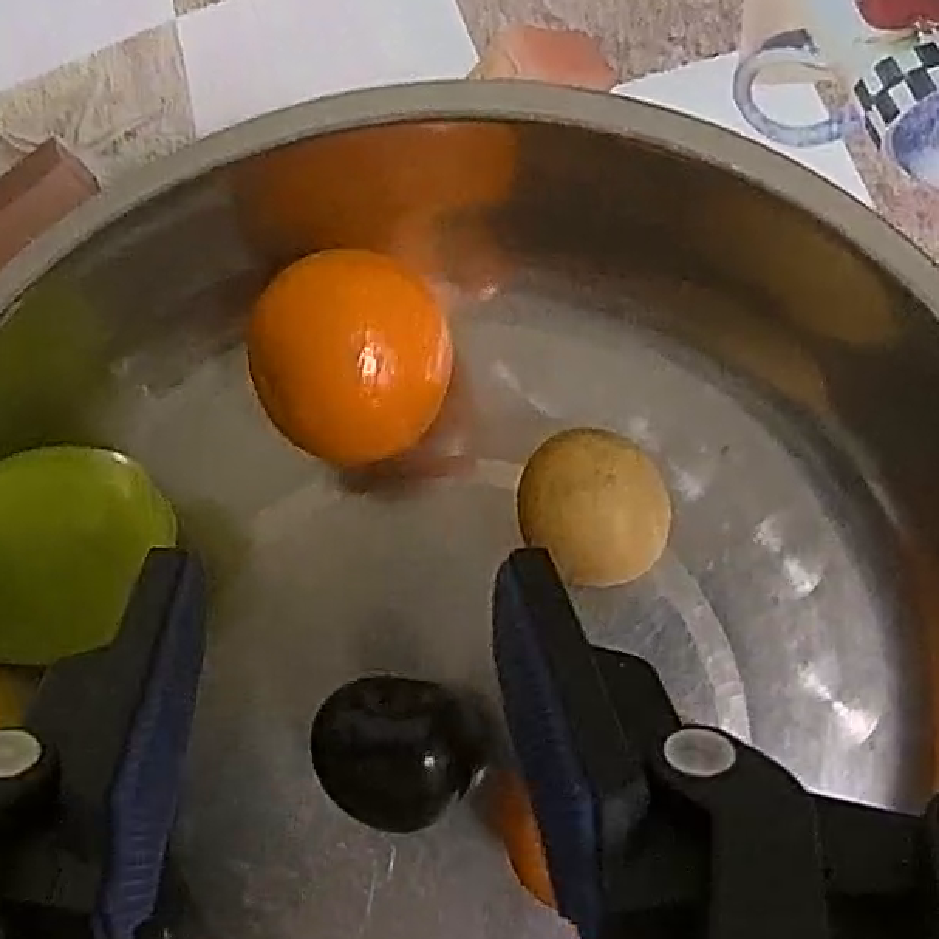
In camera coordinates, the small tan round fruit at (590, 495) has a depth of fourteen centimetres.
